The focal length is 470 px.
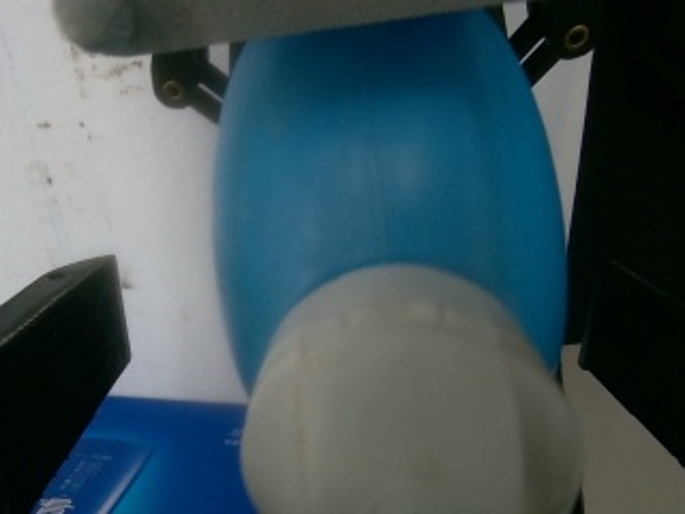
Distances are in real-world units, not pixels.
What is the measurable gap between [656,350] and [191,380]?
0.278m

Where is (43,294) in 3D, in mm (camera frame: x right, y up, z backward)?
(-49, -6, -73)

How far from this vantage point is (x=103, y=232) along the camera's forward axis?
271mm

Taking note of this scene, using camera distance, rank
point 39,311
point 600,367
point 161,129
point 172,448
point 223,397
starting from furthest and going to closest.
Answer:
point 223,397
point 172,448
point 161,129
point 600,367
point 39,311

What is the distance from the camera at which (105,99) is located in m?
0.244

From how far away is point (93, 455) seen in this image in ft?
0.851

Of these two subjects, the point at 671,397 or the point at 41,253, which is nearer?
the point at 671,397

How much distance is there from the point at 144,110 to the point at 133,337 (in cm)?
14.5

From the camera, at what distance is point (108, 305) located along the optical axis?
8.5 cm

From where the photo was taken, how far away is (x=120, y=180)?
25.9 cm

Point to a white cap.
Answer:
(409, 418)

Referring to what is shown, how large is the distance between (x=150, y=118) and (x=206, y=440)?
19.0 cm

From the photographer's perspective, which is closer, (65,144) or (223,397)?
(65,144)

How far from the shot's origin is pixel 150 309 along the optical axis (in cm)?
28.6

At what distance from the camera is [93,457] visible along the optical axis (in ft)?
0.847

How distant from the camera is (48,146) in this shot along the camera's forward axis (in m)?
0.255

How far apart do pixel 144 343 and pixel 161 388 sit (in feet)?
0.115

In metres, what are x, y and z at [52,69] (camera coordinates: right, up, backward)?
(-0.158, 0.102, -0.240)
